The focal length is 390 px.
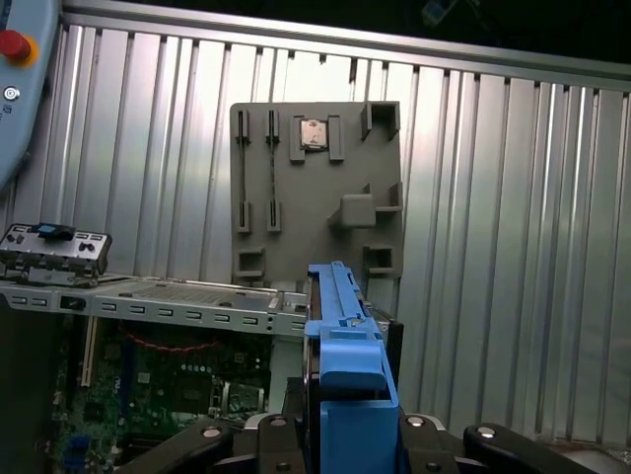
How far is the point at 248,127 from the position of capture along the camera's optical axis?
0.466 metres

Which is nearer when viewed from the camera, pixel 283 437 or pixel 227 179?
pixel 283 437

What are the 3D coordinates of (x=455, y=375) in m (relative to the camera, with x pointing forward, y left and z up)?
(0.486, -0.175, -0.167)

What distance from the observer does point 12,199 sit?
468 mm

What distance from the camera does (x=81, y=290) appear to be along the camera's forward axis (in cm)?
31.5

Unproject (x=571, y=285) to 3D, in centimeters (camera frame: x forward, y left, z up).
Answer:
(49.5, -32.8, -5.6)

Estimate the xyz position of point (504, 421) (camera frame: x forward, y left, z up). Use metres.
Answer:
(0.486, -0.238, -0.225)

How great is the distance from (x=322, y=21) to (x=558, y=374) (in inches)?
51.10

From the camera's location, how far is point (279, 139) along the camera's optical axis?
1.548 feet

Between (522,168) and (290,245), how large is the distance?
1.028 feet

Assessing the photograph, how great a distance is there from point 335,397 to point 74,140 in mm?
501

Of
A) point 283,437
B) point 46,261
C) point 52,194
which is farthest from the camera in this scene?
point 52,194

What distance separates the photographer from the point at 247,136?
1.499 ft

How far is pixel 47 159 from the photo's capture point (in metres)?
0.471

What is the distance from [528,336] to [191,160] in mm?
477

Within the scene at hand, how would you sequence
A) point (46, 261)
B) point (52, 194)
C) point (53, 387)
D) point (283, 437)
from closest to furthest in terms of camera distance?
point (283, 437) → point (46, 261) → point (53, 387) → point (52, 194)

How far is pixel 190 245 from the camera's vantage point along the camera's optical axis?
18.76 inches

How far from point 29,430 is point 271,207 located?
13.66 inches

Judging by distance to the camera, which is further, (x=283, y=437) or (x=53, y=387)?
(x=53, y=387)

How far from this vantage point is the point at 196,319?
0.989ft

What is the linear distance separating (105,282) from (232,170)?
0.615 feet

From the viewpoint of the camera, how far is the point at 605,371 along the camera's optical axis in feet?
1.618
